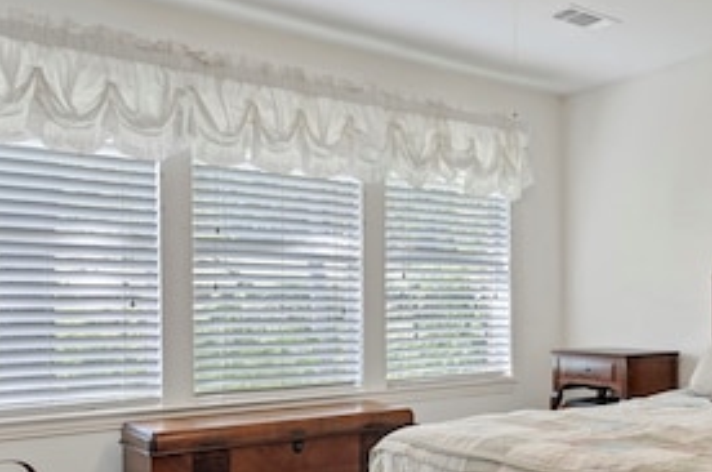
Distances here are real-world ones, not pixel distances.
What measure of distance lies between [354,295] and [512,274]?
4.08ft

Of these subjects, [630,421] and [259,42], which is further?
[259,42]

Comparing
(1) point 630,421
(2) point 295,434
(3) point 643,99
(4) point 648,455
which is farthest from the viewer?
(3) point 643,99

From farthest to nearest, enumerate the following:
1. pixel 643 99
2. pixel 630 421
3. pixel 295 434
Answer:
pixel 643 99, pixel 295 434, pixel 630 421

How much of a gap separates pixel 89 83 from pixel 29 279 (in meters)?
0.97

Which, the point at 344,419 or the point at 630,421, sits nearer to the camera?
the point at 630,421

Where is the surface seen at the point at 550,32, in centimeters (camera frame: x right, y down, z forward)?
(112, -116, 470)

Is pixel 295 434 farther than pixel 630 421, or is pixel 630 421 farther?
pixel 295 434

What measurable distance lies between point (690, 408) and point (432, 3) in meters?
2.43

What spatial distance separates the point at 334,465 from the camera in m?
4.40

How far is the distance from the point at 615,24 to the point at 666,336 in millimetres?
1980

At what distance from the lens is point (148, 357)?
456 cm

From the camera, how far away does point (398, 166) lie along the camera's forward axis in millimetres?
5212

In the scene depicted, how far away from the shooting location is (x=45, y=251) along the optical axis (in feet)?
14.2

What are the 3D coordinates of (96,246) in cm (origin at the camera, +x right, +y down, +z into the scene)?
(-123, 7, 445)

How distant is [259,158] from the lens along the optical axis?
188 inches

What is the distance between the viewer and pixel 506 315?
5.71 m

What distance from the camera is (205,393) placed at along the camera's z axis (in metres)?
4.66

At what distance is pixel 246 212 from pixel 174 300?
0.63 m

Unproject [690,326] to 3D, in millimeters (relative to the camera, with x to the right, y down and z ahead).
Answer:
(2090, 561, 4897)

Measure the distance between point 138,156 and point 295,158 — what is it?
2.71 ft

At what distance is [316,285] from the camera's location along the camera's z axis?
16.5 ft

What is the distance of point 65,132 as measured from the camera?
14.2 ft
